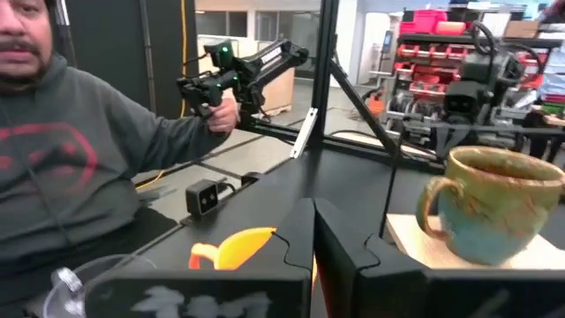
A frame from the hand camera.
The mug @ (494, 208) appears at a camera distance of 0.273 metres.
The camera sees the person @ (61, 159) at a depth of 0.674 metres.
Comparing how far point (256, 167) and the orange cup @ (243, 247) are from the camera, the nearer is the orange cup @ (243, 247).
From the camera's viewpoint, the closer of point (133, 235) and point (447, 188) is point (447, 188).
